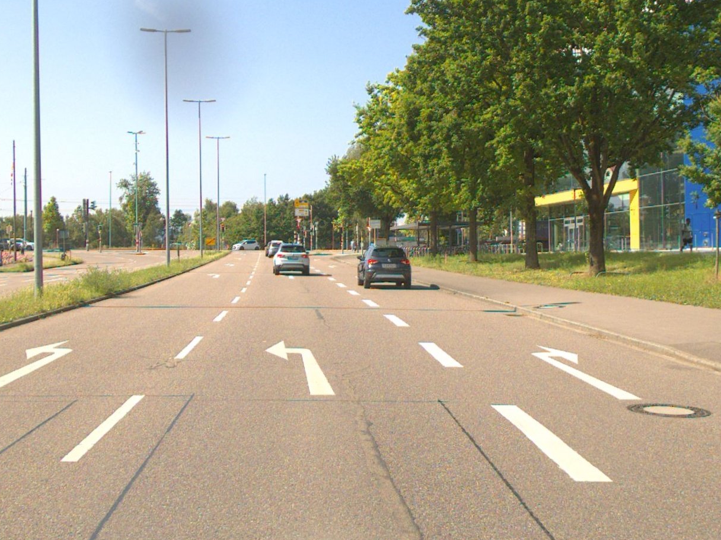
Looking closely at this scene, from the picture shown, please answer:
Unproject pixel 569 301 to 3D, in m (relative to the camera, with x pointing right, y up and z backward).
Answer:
(5.10, -0.72, -23.42)

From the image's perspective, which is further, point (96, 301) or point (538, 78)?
point (538, 78)

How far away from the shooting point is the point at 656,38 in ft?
109

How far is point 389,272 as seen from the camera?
3392cm

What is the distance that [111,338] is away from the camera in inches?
595

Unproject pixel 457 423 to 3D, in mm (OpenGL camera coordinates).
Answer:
(820, -1234, -8171)

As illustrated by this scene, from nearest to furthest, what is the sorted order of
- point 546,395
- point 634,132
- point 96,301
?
point 546,395 → point 96,301 → point 634,132

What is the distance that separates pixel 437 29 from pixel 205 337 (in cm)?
2492

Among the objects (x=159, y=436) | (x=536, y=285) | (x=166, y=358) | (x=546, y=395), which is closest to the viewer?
(x=159, y=436)

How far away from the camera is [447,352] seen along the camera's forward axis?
532 inches

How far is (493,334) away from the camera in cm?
1659

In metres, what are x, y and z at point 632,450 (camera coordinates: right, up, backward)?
(2.01, -1.27, -7.13)

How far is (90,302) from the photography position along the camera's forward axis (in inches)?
922

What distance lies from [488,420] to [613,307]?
525 inches

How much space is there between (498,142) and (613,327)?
84.4 feet

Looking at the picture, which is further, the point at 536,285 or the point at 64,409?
the point at 536,285

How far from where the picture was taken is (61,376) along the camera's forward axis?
35.3 feet

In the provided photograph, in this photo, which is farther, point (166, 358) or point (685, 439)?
point (166, 358)

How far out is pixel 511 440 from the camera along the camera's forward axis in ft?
24.5

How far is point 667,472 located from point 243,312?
14928 mm

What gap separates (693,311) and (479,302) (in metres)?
7.35

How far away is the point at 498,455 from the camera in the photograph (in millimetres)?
6881

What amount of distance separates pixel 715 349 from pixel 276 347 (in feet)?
20.2
